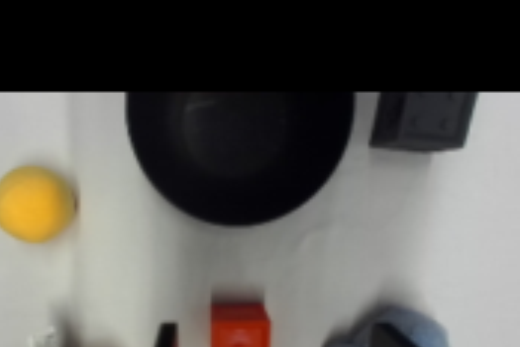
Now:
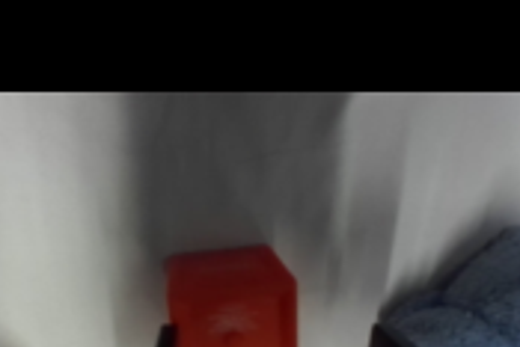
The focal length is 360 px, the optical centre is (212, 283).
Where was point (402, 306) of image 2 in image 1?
[333, 343]
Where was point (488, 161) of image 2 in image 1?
[378, 271]
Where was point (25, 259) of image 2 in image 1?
[137, 294]
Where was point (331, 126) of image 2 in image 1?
[298, 247]
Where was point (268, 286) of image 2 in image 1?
[258, 321]
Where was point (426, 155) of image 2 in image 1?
[346, 265]
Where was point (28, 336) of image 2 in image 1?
[128, 335]
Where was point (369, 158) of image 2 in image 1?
[317, 264]
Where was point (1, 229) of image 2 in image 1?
[129, 278]
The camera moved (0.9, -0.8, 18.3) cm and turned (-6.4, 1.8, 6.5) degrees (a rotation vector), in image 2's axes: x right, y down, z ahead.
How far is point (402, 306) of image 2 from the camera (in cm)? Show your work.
In image 1: (333, 343)
Lens distortion: small
Without the rotation = (333, 343) rotated by (6.4, -1.8, -6.5) degrees = (323, 289)
Parallax in x = 323 − 402 = -79 px
Pixels from centre = 323 − 212 = 111 px
Depth = (focal length × move right − pixels from centre × move ahead) ÷ parallax = (360 × 0.9 − 111 × 18.3) ÷ (-79) = (324 − 2031.3) ÷ (-79) = -1707.3 ÷ (-79) = 21.6 cm
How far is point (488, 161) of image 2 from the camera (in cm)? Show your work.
In image 1: (378, 271)
Lens distortion: small
Without the rotation = (378, 271) rotated by (6.4, -1.8, -6.5) degrees = (362, 213)
Parallax in x = 362 − 488 = -126 px
Pixels from centre = 362 − 212 = 150 px
Depth = (focal length × move right − pixels from centre × move ahead) ÷ parallax = (360 × 0.9 − 150 × 18.3) ÷ (-126) = (324 − 2745) ÷ (-126) = -2421 ÷ (-126) = 19.2 cm
